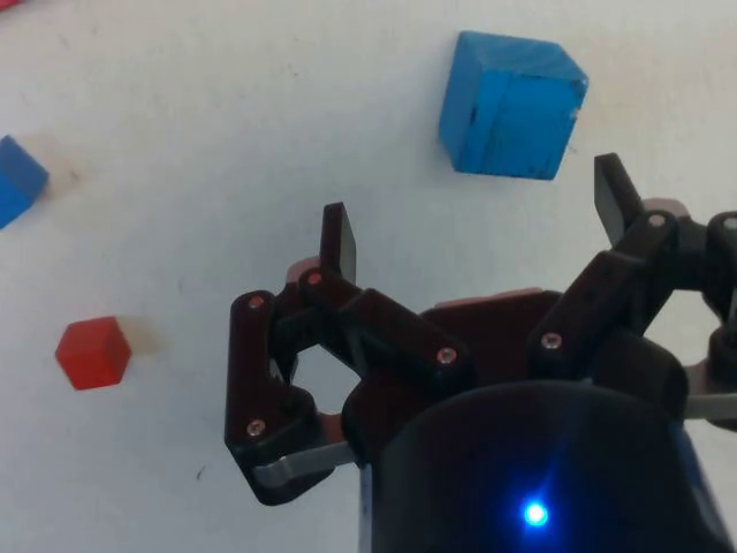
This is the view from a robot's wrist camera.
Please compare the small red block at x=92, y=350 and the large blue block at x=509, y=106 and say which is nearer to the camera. The large blue block
